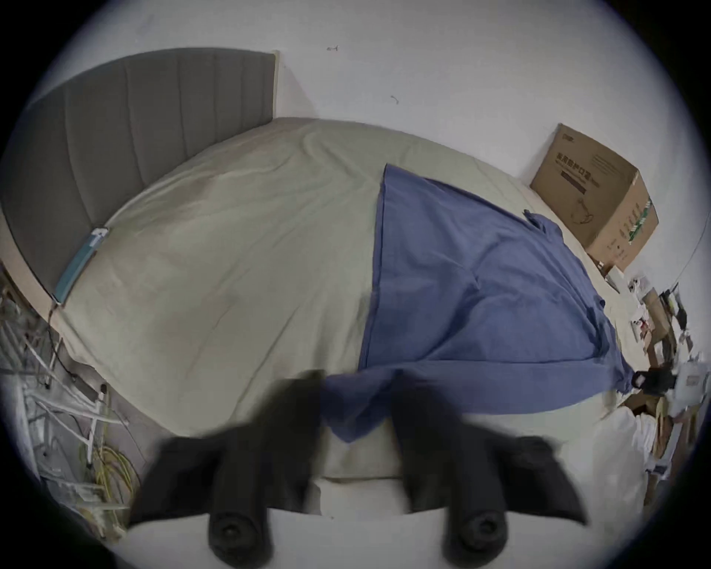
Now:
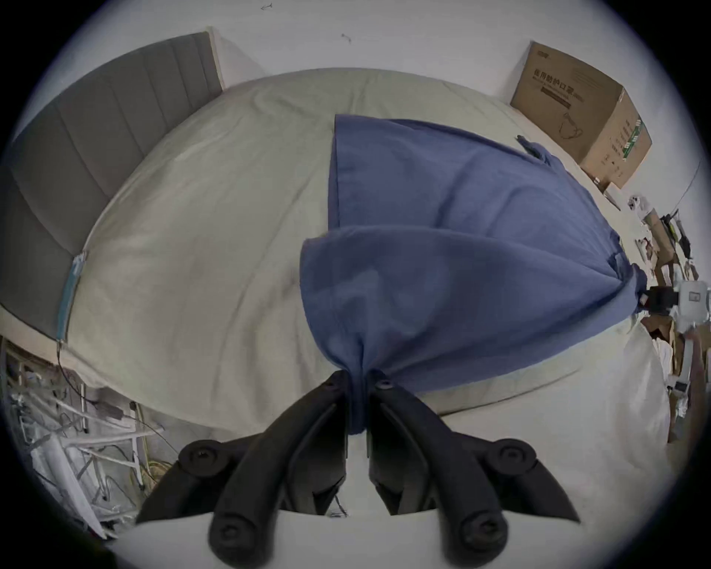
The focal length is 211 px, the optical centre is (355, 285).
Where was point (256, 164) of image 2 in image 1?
[301, 210]
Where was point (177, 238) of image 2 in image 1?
[214, 259]
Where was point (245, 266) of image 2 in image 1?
[282, 309]
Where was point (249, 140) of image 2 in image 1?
[296, 182]
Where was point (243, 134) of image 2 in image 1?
[290, 174]
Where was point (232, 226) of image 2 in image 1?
[273, 266]
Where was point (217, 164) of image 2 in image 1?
[262, 197]
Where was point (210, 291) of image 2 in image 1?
[243, 322]
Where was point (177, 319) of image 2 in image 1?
[202, 338]
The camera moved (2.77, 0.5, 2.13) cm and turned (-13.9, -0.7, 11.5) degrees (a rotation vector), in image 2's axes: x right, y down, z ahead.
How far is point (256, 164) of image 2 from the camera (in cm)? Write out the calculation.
Same point in image 1: (301, 210)
Lens distortion: too large to triangulate
Depth ≈ 20.9 cm
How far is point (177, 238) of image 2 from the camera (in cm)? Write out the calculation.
Same point in image 1: (214, 259)
Lens distortion: too large to triangulate
Depth ≈ 16.1 cm
